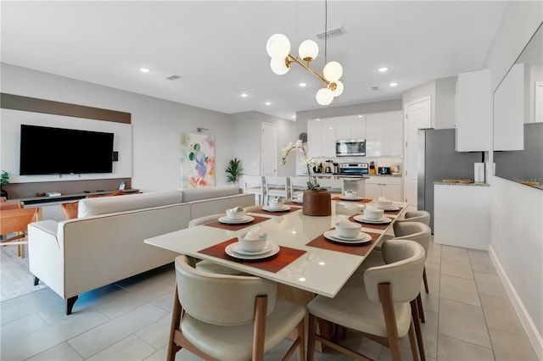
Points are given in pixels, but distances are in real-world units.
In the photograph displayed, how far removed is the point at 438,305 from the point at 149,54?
14.3 feet

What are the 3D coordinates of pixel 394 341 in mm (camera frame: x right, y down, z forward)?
(525, 692, 1113)

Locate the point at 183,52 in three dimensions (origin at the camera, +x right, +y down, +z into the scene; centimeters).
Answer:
(-120, -174, 355)

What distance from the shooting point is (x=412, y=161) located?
17.0 feet

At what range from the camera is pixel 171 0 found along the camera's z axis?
2.42 metres

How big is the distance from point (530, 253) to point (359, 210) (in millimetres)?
1169

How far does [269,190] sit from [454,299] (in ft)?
11.2

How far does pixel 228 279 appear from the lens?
0.96 m

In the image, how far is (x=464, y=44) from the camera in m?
3.34

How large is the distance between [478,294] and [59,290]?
3.52m

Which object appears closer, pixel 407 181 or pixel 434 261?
pixel 434 261

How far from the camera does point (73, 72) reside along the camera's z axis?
166 inches

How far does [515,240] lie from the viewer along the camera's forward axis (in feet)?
7.25

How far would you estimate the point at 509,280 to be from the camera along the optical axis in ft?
7.70

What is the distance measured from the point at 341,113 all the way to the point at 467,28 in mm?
3728

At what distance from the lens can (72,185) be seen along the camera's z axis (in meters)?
4.62

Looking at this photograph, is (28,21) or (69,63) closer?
(28,21)

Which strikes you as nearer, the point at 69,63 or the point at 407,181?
the point at 69,63

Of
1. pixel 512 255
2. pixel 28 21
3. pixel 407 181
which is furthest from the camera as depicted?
pixel 407 181

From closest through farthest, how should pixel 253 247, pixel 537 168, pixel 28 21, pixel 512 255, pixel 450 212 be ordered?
pixel 253 247
pixel 537 168
pixel 512 255
pixel 28 21
pixel 450 212

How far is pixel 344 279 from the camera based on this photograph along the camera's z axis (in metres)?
0.95

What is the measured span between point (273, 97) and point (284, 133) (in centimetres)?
299

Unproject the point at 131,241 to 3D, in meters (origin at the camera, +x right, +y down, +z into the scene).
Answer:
(-1.29, 0.56, 2.38)
